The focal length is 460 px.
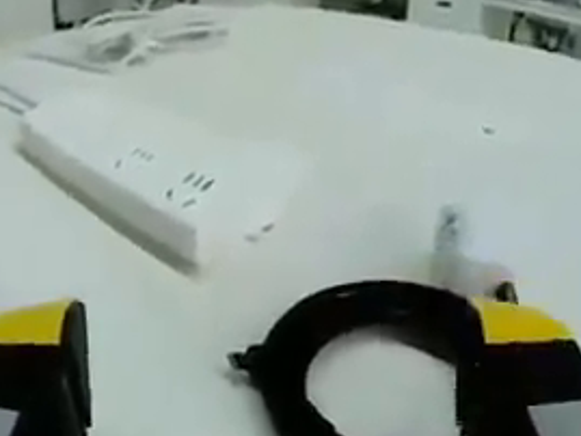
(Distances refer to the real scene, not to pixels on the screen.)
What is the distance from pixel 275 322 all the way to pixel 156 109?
0.889 feet

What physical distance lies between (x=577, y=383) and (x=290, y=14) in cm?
103.6

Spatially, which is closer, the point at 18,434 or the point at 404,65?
the point at 18,434

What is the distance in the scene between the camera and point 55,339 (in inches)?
3.41

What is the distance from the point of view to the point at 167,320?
18.6 centimetres

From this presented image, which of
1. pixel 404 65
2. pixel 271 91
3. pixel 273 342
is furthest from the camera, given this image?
pixel 404 65

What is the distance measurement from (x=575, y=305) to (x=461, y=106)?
29.7cm

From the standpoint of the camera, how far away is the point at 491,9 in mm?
2036

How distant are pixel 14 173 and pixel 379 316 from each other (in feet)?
0.82

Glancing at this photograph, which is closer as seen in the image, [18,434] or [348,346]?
[18,434]

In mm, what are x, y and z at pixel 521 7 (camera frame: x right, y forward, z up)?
(1251, 2003, 1042)

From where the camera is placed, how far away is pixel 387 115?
40.5cm

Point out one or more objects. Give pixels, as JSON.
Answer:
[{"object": "coiled black charger cable", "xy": [366, 383]}]

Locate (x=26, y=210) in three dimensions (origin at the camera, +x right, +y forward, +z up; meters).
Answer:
(-0.154, 0.238, -0.003)

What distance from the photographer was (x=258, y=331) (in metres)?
0.18

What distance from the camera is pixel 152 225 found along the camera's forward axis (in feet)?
0.73

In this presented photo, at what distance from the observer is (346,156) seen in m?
0.33

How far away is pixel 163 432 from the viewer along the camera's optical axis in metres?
0.14
